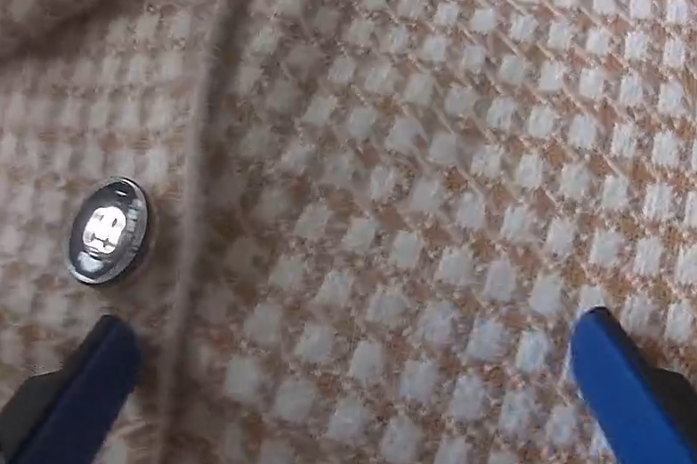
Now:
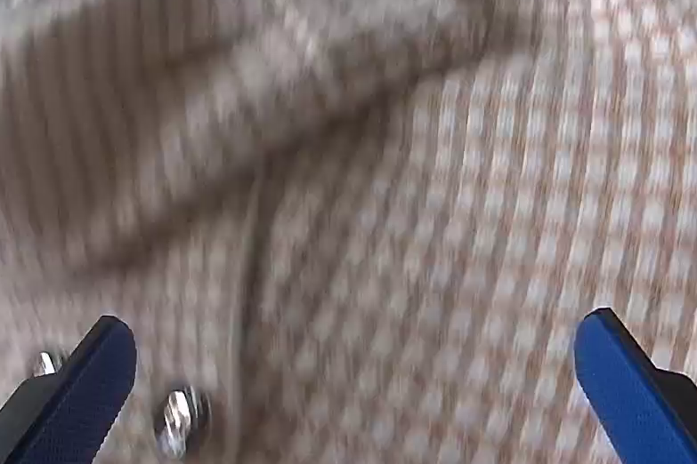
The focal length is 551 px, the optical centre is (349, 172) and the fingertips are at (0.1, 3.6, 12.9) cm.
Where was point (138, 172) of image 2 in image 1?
out of view
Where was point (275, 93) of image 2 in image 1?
out of view
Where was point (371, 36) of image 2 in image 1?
out of view
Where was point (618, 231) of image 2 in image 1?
[677, 28]
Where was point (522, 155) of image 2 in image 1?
out of view
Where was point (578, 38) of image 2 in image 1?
out of view
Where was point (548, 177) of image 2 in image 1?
out of view
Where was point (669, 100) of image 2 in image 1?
out of view
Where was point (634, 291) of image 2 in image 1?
out of view
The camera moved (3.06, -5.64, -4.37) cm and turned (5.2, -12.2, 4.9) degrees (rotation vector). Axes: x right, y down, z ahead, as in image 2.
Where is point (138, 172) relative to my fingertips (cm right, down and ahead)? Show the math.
Match in image 1: out of view, so can't triangulate
Estimated depth ≈ 21.0 cm
Right of the camera ≈ -8.5 cm
Down from the camera ≈ 0.0 cm
Offset = (right, down, depth) - fingertips = (-8.5, 0.0, 21.0) - (0.1, 3.6, 12.9) = (-8.6, -3.6, 8.1) cm
If I closed now, would that point be between the fingertips? no
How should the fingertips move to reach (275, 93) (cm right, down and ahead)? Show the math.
Match in image 1: out of view, so can't triangulate
Estimated depth ≈ 20.4 cm
Right of the camera = (x - centre x) × depth / focal length = (275 - 349) × 20.4 / 551 = -2.7 cm
Down from the camera = (y - centre y) × depth / focal length = (93 - 172) × 20.4 / 551 = -2.9 cm
Offset = (right, down, depth) - fingertips = (-2.7, -2.9, 20.4) - (0.1, 3.6, 12.9) = (-2.8, -6.5, 7.5) cm
If I closed now, would that point be between the fingertips? no
